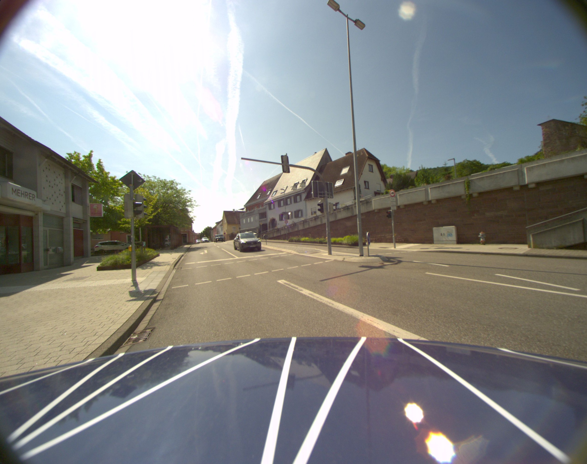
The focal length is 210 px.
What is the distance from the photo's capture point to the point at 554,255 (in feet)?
29.9

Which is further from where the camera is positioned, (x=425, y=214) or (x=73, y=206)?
(x=425, y=214)

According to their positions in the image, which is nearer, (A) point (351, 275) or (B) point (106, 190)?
(A) point (351, 275)

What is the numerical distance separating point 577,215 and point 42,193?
27.0 meters

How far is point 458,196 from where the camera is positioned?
14817 millimetres

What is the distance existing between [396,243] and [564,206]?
9.68m

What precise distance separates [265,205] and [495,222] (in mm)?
42586

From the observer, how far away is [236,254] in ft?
55.2

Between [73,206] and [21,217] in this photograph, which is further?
[73,206]

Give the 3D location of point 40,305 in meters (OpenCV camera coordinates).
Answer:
(-6.77, 1.88, 5.49)

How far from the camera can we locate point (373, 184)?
1214 inches

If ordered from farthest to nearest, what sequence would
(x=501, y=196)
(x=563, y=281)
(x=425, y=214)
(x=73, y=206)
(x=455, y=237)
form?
(x=425, y=214) > (x=455, y=237) > (x=501, y=196) > (x=73, y=206) > (x=563, y=281)

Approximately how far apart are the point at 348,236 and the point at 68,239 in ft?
75.1

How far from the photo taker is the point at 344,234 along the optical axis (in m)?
24.6

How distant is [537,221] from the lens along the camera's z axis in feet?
39.7

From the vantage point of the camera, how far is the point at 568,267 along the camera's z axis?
710 centimetres

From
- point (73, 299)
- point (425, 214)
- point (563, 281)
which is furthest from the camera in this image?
point (425, 214)

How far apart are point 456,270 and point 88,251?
70.7ft

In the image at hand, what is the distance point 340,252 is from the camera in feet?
47.0

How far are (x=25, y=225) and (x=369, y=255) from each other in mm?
16282

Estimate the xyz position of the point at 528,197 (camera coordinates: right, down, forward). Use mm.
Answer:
(14031, -2202, 12361)

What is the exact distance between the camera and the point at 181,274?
9642mm

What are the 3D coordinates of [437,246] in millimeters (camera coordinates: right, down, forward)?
(10761, 920, 15535)
